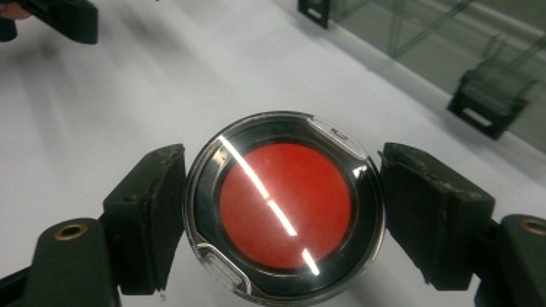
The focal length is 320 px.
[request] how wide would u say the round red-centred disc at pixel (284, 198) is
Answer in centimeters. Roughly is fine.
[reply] 3 cm
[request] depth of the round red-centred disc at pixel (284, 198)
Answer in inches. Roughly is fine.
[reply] 3 in
